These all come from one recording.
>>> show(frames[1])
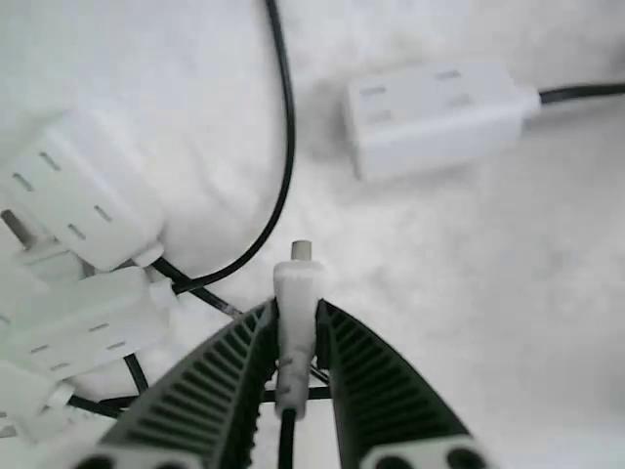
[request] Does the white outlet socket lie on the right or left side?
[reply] right
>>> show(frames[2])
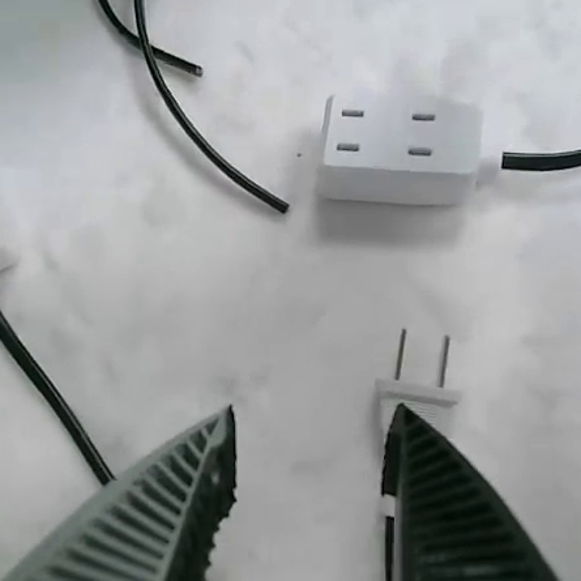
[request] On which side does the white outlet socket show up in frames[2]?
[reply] right
